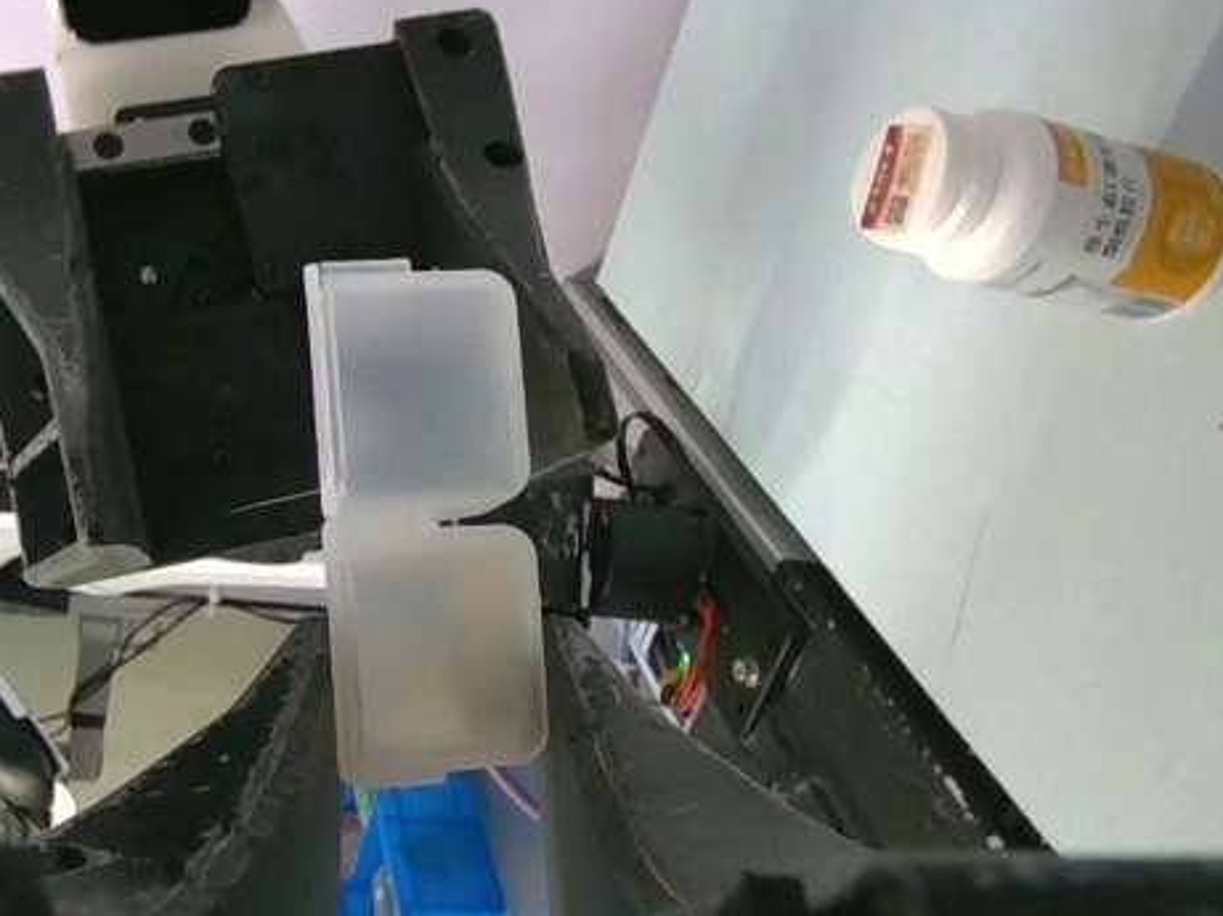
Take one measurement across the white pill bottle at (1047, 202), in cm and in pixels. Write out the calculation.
Real span ≈ 4.8 cm
Opposite edges: (1026, 296), (1065, 125)
Span in pixels = √((1065 − 1026)² + (296 − 125)²) = 175 px
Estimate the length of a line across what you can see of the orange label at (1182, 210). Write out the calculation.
Real span ≈ 3.8 cm
Opposite edges: (1165, 296), (1192, 164)
Span in pixels = √((1192 − 1165)² + (296 − 164)²) = 135 px
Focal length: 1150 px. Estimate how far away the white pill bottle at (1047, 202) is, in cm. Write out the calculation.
Distance = focal length × real span / span in pixels = 1150 × 4.8 / 175 = 31.5 cm
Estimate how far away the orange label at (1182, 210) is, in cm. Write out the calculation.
Distance = focal length × real span / span in pixels = 1150 × 3.8 / 135 = 32.4 cm
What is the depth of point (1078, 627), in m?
0.38
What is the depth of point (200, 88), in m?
0.25
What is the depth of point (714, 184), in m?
0.65
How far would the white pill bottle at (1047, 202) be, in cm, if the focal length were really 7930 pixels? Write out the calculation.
Distance = focal length × real span / span in pixels = 7930 × 4.8 / 175 = 217.5 cm
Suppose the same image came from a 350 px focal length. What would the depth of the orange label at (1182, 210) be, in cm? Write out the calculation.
Distance = focal length × real span / span in pixels = 350 × 3.8 / 135 = 9.9 cm
